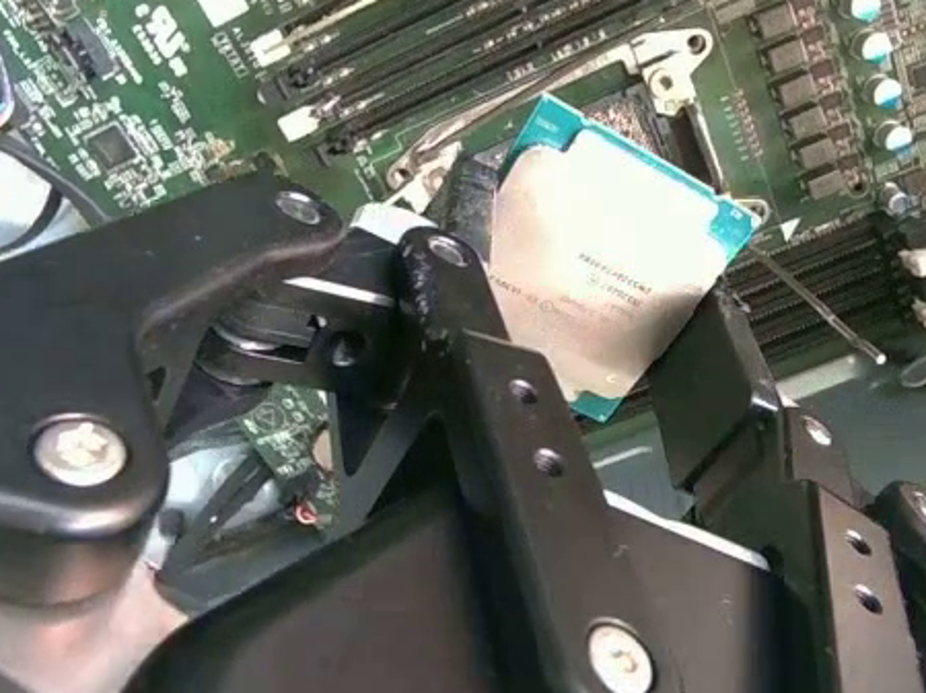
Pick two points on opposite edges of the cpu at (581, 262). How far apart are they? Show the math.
Real size ~ 4.1 cm
Opposite edges: (492, 212), (685, 321)
Apparent size = sqrt((685 - 492)**2 + (321 - 212)**2) = 222 px
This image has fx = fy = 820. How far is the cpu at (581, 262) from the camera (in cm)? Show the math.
Distance from the camera = focal length * real size / apparent size = 820 * 4.1 / 222 = 15.1 cm
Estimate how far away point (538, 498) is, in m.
0.073
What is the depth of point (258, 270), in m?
0.091
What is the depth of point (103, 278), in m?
0.076
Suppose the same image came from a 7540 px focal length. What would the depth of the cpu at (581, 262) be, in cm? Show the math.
Distance from the camera = focal length * real size / apparent size = 7540 * 4.1 / 222 = 139.3 cm
